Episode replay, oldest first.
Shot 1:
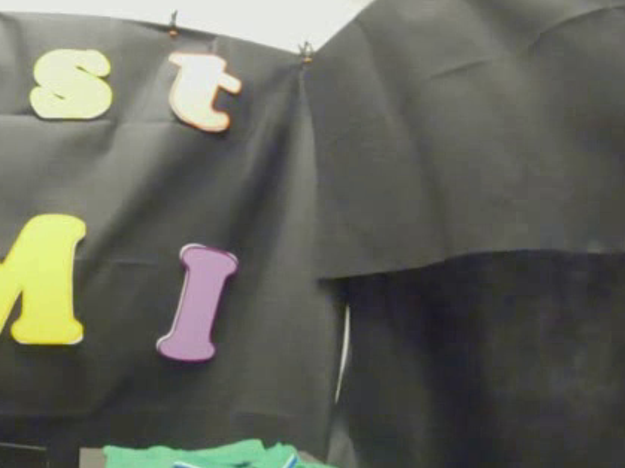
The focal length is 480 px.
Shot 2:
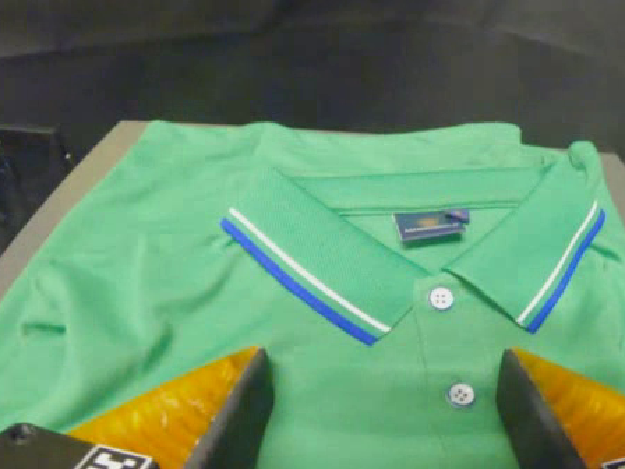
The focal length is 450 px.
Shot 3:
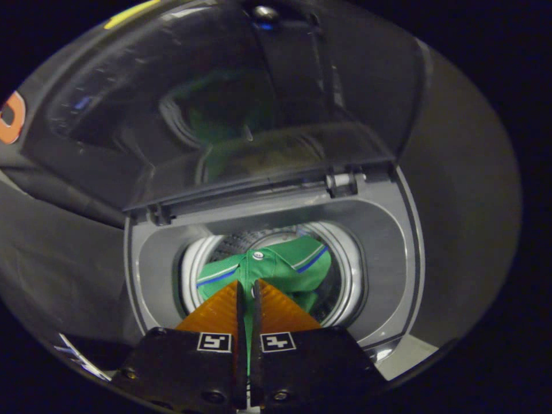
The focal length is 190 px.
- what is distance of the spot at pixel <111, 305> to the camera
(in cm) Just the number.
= 54.8
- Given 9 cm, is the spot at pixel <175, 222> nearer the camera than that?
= no
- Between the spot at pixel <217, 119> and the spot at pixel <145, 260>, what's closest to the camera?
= spot at pixel <217, 119>
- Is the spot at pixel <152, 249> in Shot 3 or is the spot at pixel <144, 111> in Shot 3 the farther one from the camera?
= spot at pixel <152, 249> in Shot 3
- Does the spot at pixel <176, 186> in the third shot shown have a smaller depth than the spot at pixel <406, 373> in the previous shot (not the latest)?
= no
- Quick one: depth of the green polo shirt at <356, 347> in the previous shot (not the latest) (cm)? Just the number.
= 15.7
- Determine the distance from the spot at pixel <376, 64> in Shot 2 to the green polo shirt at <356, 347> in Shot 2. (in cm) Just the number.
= 50.1
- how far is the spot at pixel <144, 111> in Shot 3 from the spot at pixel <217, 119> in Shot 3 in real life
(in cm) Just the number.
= 6.0
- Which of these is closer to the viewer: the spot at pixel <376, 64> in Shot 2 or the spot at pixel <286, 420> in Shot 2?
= spot at pixel <286, 420> in Shot 2
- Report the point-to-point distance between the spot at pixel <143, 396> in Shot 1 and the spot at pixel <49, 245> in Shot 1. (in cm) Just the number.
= 42.8
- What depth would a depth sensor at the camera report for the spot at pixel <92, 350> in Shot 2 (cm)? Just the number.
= 14.8
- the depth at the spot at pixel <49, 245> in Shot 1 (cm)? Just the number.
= 86.7
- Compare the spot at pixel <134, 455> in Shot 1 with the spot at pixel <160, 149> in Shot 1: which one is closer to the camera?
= spot at pixel <134, 455> in Shot 1
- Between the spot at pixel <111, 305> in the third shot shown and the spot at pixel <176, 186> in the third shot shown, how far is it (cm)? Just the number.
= 107.2
